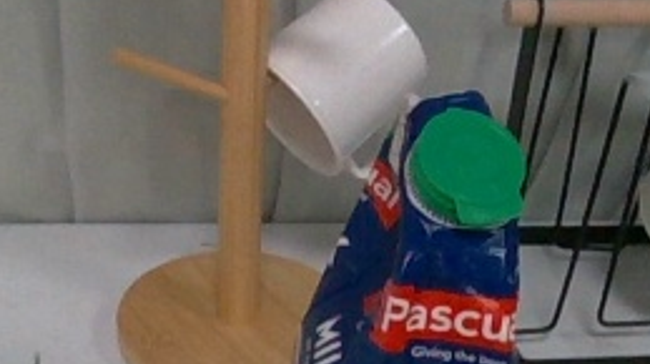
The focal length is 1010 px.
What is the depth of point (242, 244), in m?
0.496
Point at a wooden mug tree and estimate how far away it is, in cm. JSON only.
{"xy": [207, 322], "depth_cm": 52.4}
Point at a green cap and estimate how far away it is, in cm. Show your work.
Position in the image: (468, 169)
Edge pixels: (409, 161), (524, 175)
Apparent size = sqrt((524 - 409)^2 + (175 - 161)^2) = 116 px
Actual size: about 3.0 cm
Distance = focal length * actual size / apparent size = 1010 * 3.0 / 116 = 26.1 cm
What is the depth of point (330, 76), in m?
0.456
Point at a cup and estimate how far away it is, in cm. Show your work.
Position in the image: (347, 69)
Edge pixels: (290, 152), (385, 1)
Apparent size = sqrt((385 - 290)^2 + (152 - 1)^2) = 178 px
Actual size: about 8.9 cm
Distance = focal length * actual size / apparent size = 1010 * 8.9 / 178 = 50.5 cm
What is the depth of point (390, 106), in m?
0.480
